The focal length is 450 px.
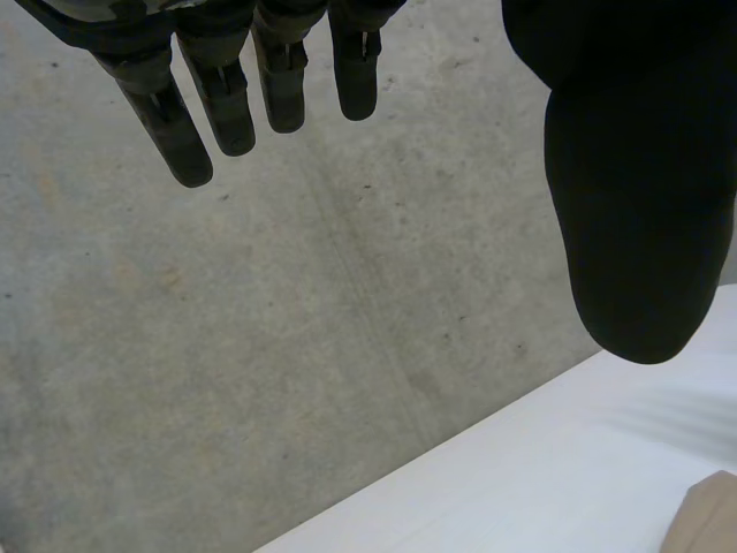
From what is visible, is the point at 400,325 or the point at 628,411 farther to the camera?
the point at 400,325

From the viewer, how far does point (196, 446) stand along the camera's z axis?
0.643 m

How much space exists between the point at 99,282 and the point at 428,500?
0.534 meters

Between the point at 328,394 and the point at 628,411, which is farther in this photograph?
the point at 328,394

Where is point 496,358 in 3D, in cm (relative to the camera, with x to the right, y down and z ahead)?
(21.5, 13.2, 76.2)

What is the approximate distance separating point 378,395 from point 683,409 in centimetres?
40.2

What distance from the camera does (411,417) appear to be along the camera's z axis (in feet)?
2.366

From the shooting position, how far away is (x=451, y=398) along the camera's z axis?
739 millimetres

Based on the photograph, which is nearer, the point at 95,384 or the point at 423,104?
the point at 95,384

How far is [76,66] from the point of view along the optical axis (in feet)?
2.057

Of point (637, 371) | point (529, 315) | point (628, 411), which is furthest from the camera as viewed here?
point (529, 315)

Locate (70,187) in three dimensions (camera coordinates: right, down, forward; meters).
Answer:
(-0.414, -0.129, 0.620)

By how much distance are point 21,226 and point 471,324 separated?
673 millimetres

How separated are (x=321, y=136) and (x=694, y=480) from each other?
633 millimetres

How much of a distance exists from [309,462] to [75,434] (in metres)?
0.323

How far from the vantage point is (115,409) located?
24.45 inches

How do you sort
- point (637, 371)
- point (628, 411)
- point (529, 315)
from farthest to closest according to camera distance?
point (529, 315), point (637, 371), point (628, 411)

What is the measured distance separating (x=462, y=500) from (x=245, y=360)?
35.2 cm

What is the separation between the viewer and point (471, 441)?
0.689 m

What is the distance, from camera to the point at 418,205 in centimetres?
74.3

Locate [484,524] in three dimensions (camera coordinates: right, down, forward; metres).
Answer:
(0.125, 0.266, 0.489)

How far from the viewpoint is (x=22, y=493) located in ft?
1.938

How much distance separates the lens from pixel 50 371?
1.984ft
